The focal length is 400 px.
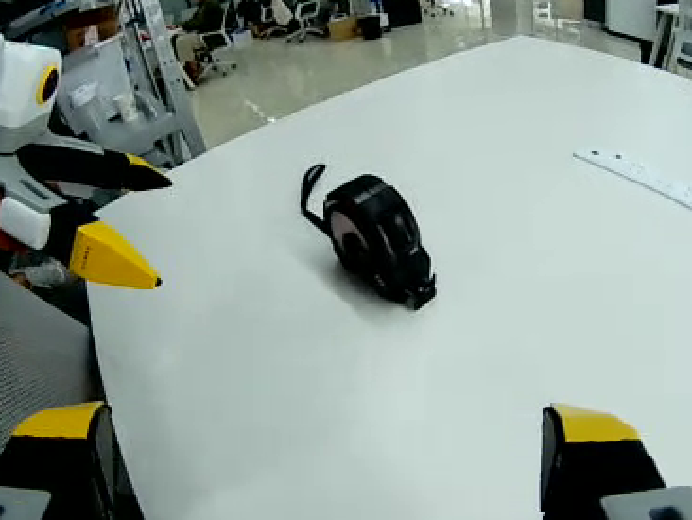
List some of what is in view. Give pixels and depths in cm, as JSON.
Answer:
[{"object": "tape measure", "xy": [377, 239], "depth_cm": 29.9}]

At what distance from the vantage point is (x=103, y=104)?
3.301ft

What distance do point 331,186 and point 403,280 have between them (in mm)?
204

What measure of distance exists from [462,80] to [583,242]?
48.8 centimetres

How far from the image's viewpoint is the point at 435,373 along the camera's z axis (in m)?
0.269

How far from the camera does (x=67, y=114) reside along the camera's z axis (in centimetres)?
92.7

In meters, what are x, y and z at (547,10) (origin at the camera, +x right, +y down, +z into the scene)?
(2.845, -3.302, 4.209)

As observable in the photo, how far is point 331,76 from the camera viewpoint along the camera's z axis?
335.6 centimetres

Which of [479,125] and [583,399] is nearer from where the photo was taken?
[583,399]

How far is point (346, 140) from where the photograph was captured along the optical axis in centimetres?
56.0

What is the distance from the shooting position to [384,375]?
0.275 metres

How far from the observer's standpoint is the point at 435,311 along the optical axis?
0.310 m

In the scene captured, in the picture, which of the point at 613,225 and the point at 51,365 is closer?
the point at 51,365

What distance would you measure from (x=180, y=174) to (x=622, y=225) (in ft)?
1.962

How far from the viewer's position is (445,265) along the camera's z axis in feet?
1.131

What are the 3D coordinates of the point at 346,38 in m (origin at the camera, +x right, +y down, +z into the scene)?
(0.048, -2.750, 4.481)

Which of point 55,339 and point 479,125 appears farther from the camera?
point 479,125

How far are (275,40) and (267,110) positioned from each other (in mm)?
2899
